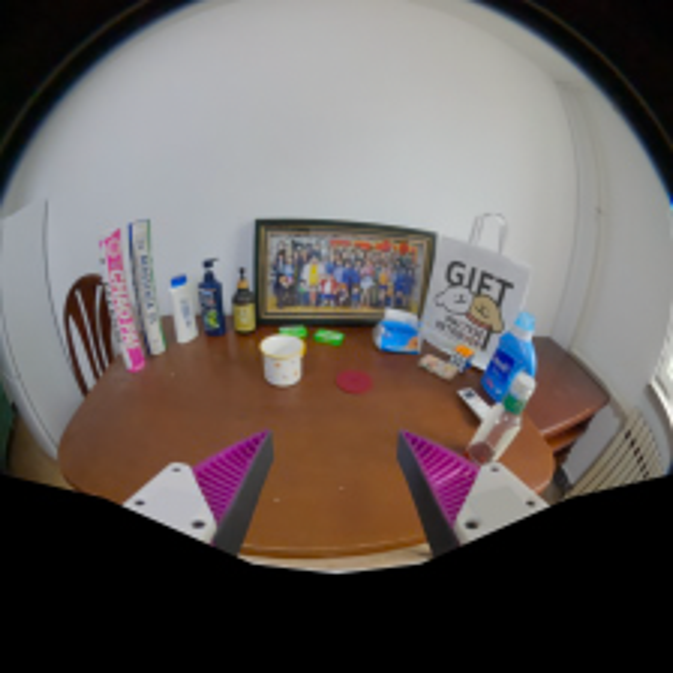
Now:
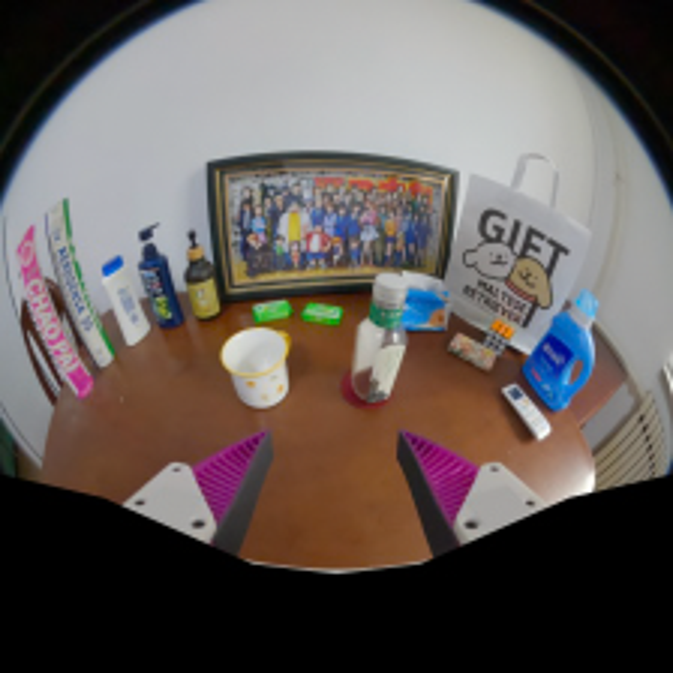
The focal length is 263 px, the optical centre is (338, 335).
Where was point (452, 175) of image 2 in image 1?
[432, 236]
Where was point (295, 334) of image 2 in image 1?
[309, 349]
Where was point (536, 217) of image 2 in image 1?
[487, 263]
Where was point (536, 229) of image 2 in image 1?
[487, 272]
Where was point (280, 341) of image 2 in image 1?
[299, 342]
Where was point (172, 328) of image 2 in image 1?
[216, 337]
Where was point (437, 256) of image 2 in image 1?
[419, 301]
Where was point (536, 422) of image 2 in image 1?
[485, 414]
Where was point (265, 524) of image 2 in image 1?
[275, 451]
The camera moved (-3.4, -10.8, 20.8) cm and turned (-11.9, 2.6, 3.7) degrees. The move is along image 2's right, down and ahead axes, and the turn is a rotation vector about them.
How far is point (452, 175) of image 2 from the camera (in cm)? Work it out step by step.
Match in image 1: (432, 236)
Lens distortion: too large to triangulate
Depth by eye ≈ 53.0 cm
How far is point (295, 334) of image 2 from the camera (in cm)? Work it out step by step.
Match in image 1: (309, 349)
Lens distortion: small
Without the rotation = (309, 349) rotated by (11.9, -2.6, -3.7) degrees = (296, 296)
Shift in y = 296 - 334 = -38 px
Pixels from centre = 296 - 335 = -39 px
Depth = (focal length * move down - pixels from centre * move ahead) / shift = (263 * (-10.8) - (-39) * 20.8) / (-38) = (-2840.4 - (-811.2)) / (-38) = -2029.2 / (-38) = 53.4 cm
